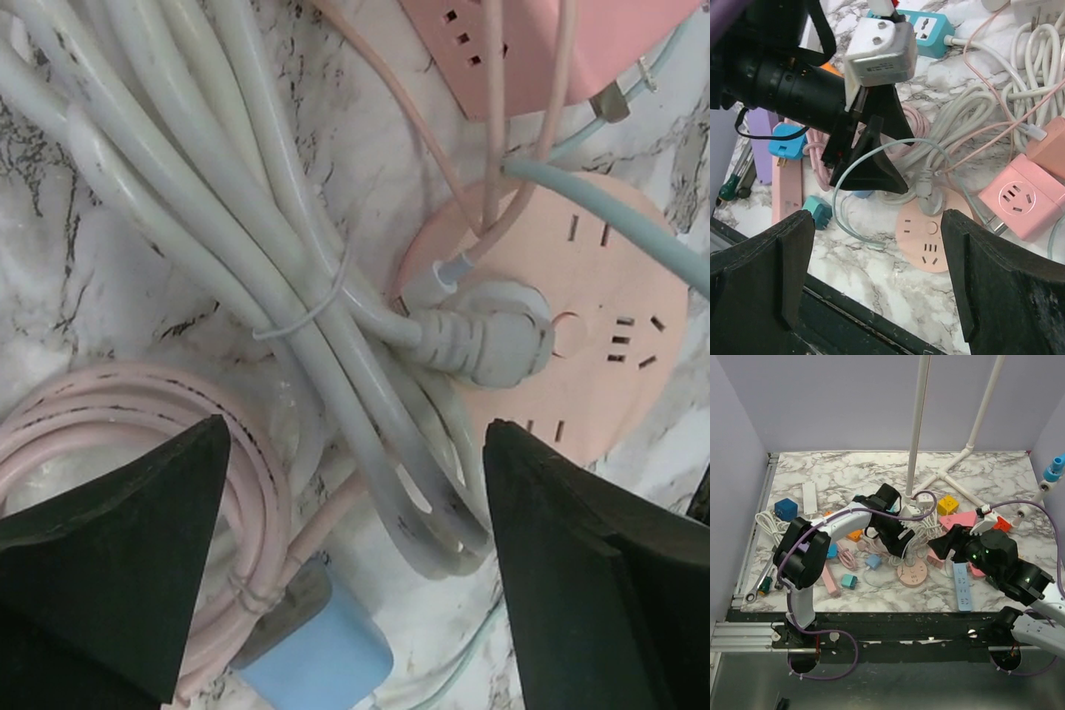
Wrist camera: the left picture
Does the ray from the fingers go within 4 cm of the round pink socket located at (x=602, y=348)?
no
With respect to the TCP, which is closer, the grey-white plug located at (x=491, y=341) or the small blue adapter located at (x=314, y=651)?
the grey-white plug
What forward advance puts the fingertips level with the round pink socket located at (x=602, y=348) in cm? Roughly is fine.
approximately 5 cm
